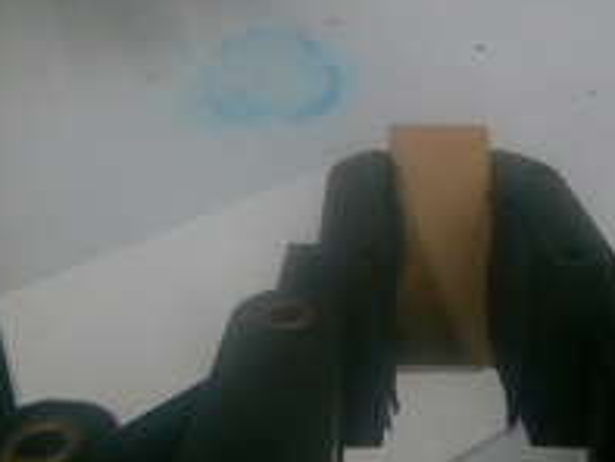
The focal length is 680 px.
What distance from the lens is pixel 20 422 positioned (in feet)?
0.217

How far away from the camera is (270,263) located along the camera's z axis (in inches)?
8.24

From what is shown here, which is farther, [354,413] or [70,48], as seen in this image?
[70,48]

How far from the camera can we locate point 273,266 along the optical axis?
0.685 feet

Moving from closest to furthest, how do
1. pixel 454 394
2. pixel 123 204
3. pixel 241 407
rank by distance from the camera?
pixel 241 407 < pixel 454 394 < pixel 123 204

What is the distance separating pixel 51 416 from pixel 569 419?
55mm

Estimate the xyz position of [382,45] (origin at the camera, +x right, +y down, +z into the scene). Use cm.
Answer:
(2.9, -7.0, 25.2)

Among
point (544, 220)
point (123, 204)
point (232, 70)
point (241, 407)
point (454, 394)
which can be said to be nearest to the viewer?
point (241, 407)

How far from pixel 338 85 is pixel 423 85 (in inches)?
1.21

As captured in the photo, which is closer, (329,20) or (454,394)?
(454,394)

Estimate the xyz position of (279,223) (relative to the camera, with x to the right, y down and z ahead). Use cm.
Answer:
(-0.8, -0.3, 21.6)

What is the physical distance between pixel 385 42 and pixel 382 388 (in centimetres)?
19.6

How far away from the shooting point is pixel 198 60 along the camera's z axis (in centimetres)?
24.9

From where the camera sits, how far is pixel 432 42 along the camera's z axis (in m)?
0.253

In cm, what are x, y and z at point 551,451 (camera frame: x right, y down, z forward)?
(6.6, 6.0, 18.1)

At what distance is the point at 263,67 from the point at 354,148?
4.8cm

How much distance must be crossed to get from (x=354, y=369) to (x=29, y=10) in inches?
9.28

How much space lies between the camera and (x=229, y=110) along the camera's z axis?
238 millimetres

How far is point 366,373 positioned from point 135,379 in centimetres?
12.8

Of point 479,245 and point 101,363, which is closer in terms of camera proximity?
point 479,245

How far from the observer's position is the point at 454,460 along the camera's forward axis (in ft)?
0.593

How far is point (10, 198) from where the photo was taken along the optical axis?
22.3 cm

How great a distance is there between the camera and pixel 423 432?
0.604 ft
